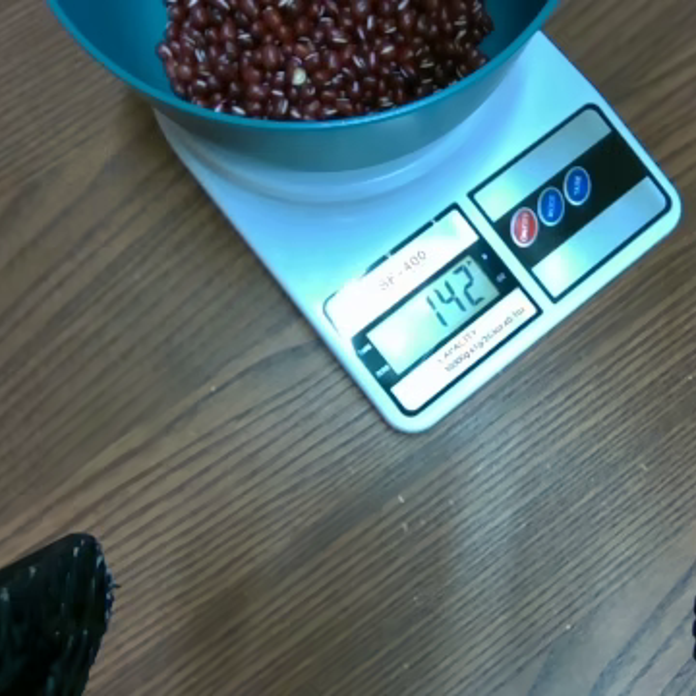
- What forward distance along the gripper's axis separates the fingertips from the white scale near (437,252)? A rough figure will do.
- 17 cm
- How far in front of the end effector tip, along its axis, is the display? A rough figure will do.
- 16 cm
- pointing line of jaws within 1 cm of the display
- no
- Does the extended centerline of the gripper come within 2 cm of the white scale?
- yes
